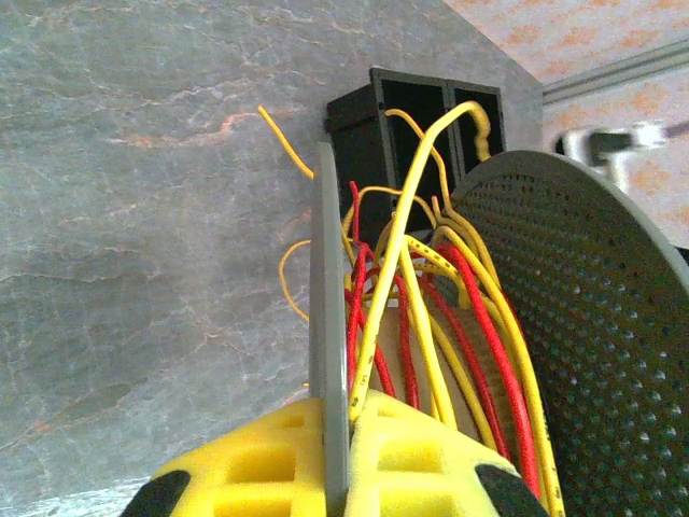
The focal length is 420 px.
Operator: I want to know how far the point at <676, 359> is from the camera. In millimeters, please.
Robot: 92 mm
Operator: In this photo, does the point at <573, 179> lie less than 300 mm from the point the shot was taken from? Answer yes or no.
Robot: yes
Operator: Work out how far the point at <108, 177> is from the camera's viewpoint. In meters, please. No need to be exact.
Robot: 0.30 m
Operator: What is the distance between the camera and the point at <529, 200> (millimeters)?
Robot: 135 mm
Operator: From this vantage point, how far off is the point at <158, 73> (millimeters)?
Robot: 330 mm
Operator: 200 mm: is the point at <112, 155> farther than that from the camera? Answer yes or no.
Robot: yes
